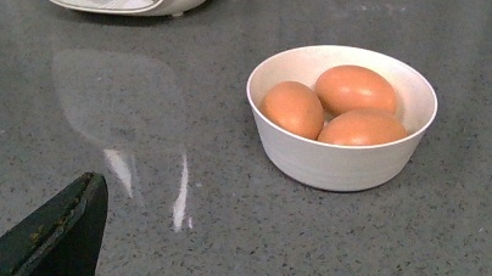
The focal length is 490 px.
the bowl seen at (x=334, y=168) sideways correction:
3.6 cm to the right
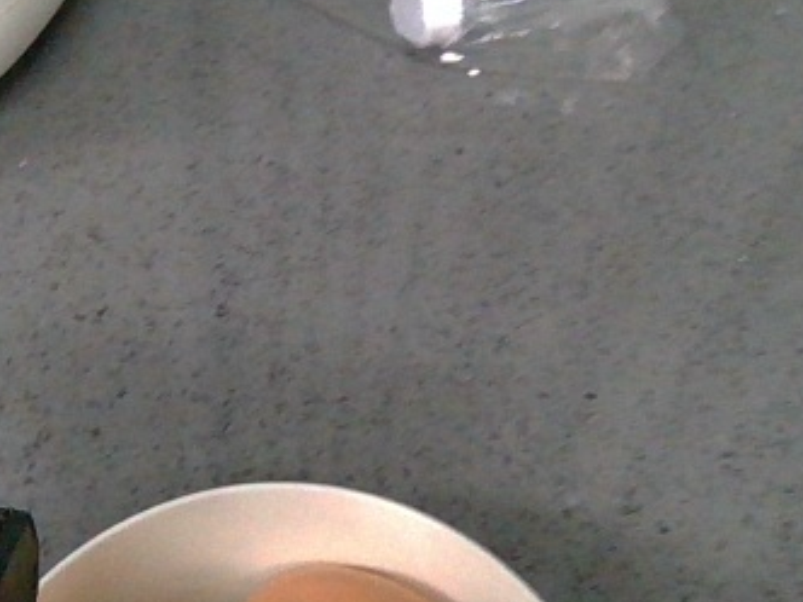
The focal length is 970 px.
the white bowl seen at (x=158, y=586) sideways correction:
4.2 cm to the left
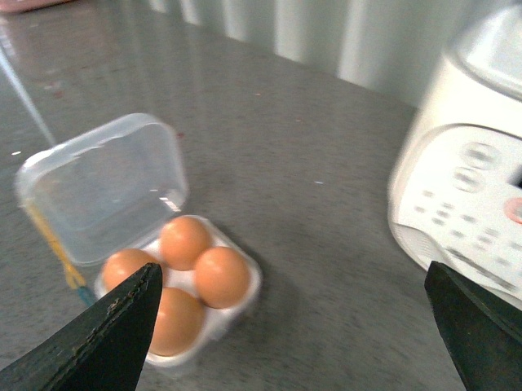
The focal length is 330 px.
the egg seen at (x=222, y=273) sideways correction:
3.6 cm to the left
